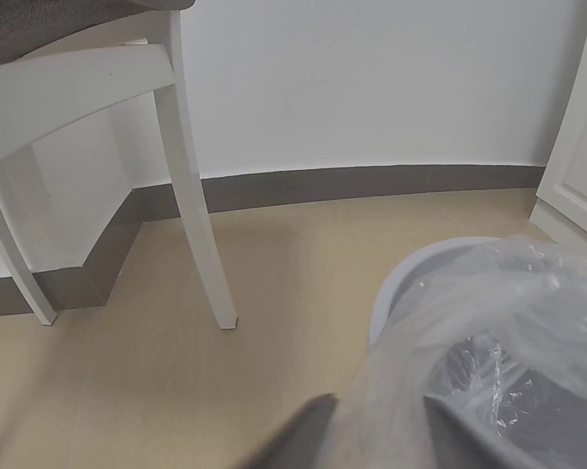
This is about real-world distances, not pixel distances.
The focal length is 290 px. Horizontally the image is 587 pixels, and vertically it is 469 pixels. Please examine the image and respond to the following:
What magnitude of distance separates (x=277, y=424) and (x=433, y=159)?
0.762m

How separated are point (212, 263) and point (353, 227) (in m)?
0.387

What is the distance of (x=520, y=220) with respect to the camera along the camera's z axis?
66.7 centimetres

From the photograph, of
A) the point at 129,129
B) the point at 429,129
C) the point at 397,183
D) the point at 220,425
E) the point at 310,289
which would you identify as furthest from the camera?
the point at 397,183

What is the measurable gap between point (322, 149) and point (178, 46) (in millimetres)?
501

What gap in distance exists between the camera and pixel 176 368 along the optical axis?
399 mm

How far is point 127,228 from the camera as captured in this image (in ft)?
2.135

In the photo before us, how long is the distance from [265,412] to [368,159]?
0.634m

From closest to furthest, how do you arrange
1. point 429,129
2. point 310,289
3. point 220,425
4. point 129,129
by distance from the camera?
point 220,425
point 310,289
point 129,129
point 429,129

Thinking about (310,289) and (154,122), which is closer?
(310,289)

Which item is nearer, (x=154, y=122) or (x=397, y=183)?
(x=154, y=122)

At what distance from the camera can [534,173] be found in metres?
0.809

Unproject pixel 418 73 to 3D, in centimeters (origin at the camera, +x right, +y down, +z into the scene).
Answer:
(28.8, -41.0, 61.7)

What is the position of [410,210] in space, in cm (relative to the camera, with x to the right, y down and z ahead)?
(31.0, -6.7, 73.0)

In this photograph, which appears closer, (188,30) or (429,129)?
(188,30)

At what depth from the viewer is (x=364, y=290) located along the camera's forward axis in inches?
19.75

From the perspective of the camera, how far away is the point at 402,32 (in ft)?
1.835

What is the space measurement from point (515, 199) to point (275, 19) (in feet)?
2.916

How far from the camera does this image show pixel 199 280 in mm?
556

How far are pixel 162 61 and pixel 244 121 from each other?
43.1 centimetres

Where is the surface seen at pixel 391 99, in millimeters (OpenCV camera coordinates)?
(229, -342, 653)

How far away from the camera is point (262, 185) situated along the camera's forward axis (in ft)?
2.420

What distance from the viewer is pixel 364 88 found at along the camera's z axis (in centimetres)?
63.3
